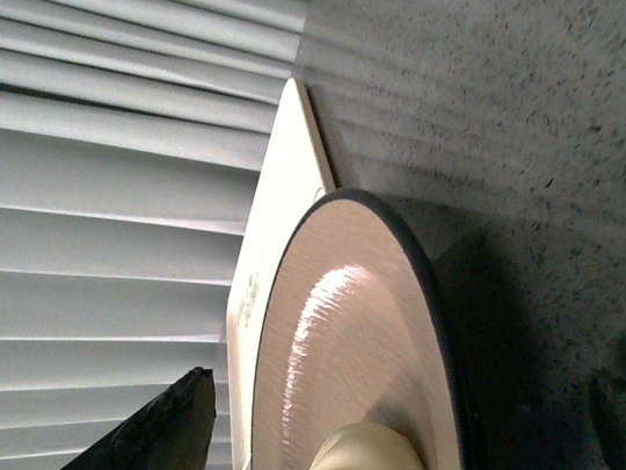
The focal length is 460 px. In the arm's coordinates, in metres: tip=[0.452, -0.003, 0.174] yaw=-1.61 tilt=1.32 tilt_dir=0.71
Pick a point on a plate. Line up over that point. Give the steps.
Plate: pixel (354, 342)
Where the gripper would land: (452, 383)
Error right in the picture ≈ -0.125 m
Error up in the picture ≈ 0.024 m
Picture right, in the arm's axes = (cos(yaw), sin(yaw)) = (cos(-1.61), sin(-1.61)) = (-0.039, -0.999)
Picture up, in the arm's axes = (-sin(yaw), cos(yaw)) = (0.999, -0.039)
Move = error right * picture right + error up * picture up = -0.125 * (-0.039, -0.999) + 0.024 * (0.999, -0.039) = (0.029, 0.124) m
Target = tip + move = (0.452, -0.003) + (0.029, 0.124) = (0.481, 0.121) m
Distance to move = sqrt(0.029^2 + 0.124^2) = 0.127 m
Lined up to begin with (within 0.02 m)? 0.127 >= 0.02, so no
